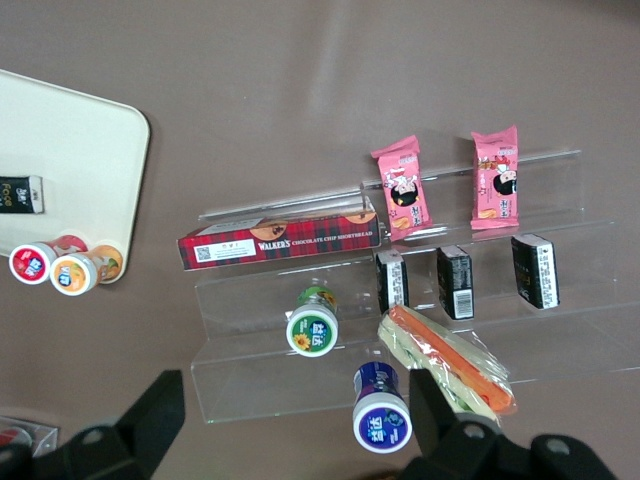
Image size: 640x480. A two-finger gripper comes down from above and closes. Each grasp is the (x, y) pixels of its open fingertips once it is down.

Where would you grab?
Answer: [[508, 300], [556, 241]]

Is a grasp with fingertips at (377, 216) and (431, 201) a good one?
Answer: No

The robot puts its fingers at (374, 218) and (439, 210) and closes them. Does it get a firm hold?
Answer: No

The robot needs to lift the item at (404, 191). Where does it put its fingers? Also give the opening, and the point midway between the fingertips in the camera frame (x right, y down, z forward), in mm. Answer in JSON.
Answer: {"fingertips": [[369, 170], [429, 203]], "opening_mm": 90, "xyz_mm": [98, -70, 506]}

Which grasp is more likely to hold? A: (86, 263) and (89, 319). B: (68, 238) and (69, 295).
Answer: B

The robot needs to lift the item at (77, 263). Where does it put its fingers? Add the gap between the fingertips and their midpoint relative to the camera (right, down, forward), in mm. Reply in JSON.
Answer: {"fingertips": [[45, 287], [56, 232]], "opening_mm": 83, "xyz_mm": [-381, 28, 531]}

